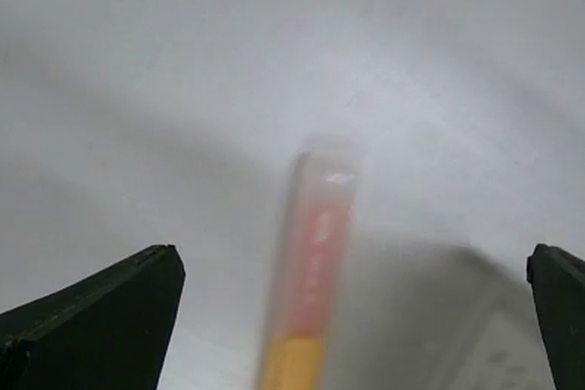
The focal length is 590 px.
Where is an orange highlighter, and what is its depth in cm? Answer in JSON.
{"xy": [325, 171], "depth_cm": 23.9}
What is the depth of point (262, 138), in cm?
23.0
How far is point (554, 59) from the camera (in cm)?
25.8
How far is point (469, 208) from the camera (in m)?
0.261
